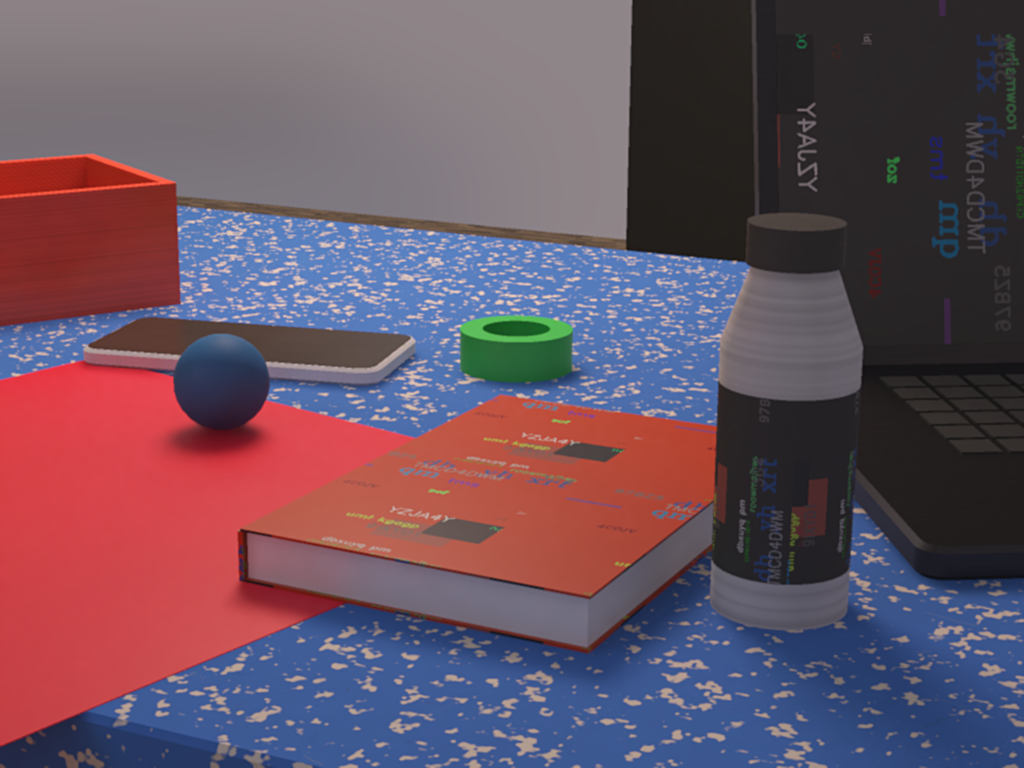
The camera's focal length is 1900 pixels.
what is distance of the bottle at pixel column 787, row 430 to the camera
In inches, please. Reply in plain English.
In this image, the depth of the bottle at pixel column 787, row 430 is roughly 22.5 inches.
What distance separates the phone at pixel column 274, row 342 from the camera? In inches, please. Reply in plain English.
The phone at pixel column 274, row 342 lies at roughly 35.4 inches from the camera.
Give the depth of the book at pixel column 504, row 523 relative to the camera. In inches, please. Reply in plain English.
The depth of the book at pixel column 504, row 523 is 24.6 inches.
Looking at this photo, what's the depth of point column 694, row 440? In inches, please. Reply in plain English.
The estimated depth of point column 694, row 440 from the camera is 28.2 inches.
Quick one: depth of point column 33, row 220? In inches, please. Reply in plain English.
The z-distance from the camera to point column 33, row 220 is 37.8 inches.
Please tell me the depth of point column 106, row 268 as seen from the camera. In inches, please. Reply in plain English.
The camera depth at point column 106, row 268 is 38.9 inches.
